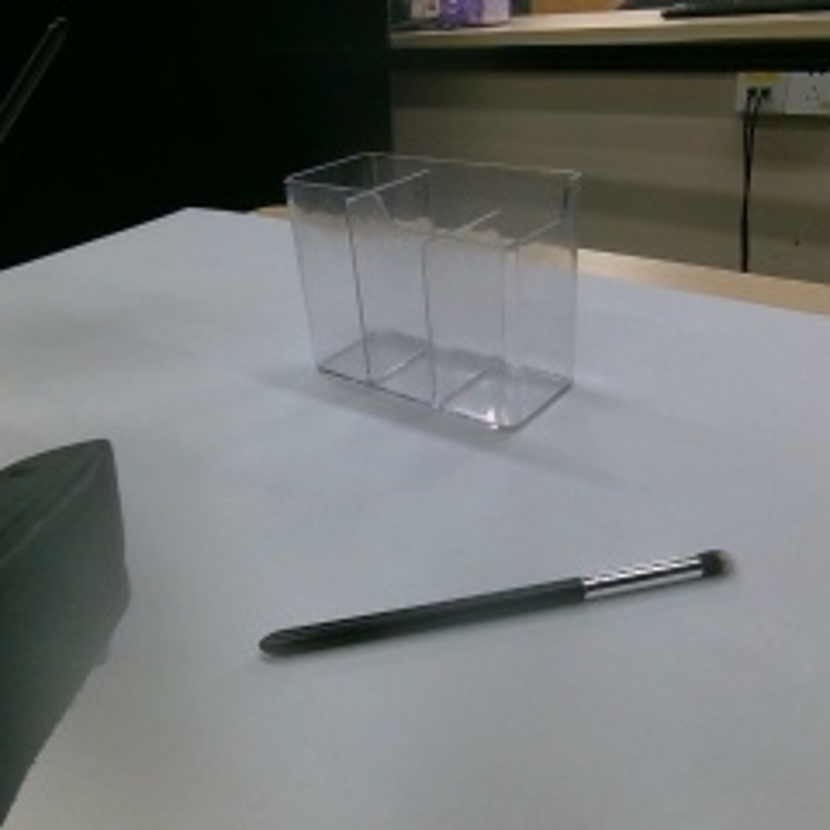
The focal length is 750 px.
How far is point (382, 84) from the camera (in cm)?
141.1
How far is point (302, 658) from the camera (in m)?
0.23
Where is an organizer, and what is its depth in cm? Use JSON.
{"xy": [434, 236], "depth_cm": 30.7}
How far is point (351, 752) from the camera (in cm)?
20.0
